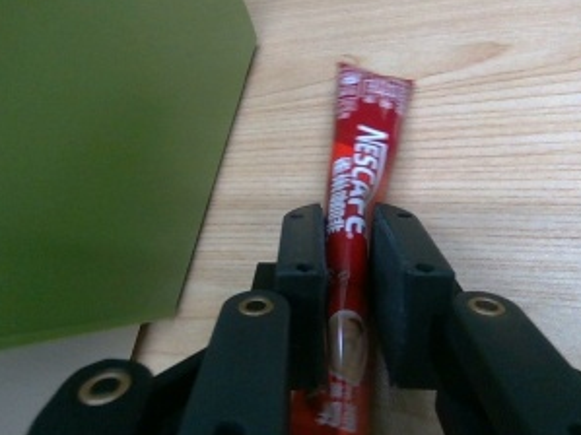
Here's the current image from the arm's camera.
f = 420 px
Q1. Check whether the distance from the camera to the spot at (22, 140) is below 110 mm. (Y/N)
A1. Y

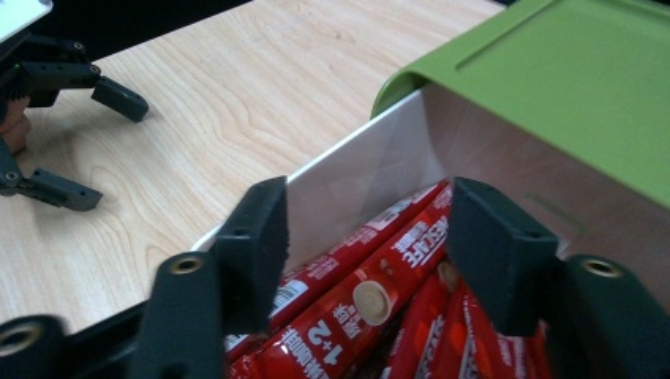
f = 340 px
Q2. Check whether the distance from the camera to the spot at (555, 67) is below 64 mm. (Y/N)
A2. N

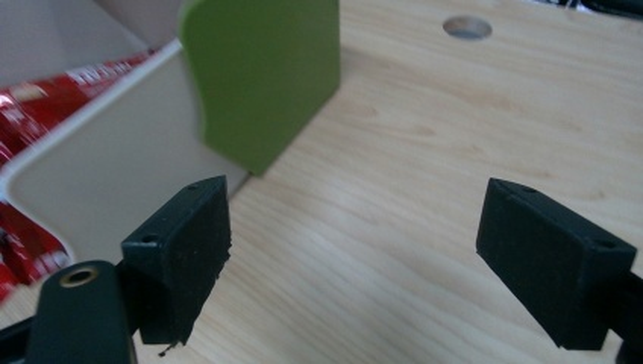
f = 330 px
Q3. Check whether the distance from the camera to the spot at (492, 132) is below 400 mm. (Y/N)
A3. Y

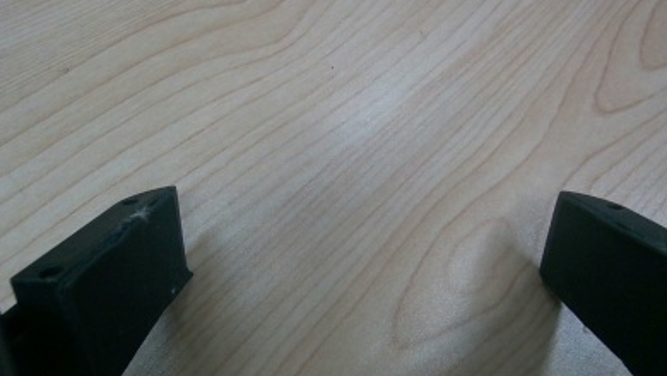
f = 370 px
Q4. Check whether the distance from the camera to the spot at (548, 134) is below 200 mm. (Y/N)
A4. Y

